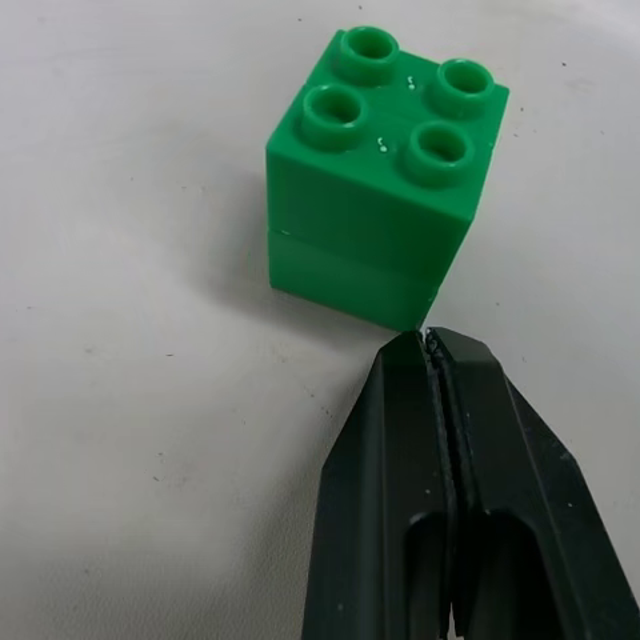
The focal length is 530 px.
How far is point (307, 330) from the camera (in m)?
0.105
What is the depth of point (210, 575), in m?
0.084
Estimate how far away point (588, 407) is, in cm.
10.5
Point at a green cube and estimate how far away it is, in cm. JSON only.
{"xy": [387, 187], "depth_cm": 7.8}
